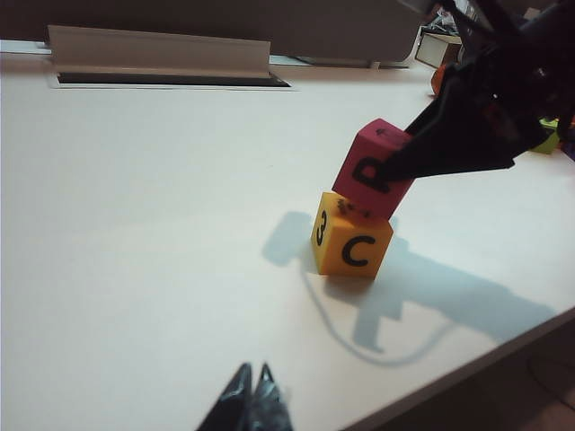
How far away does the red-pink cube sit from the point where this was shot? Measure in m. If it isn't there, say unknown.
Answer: 0.299
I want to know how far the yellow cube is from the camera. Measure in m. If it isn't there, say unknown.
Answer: 0.324
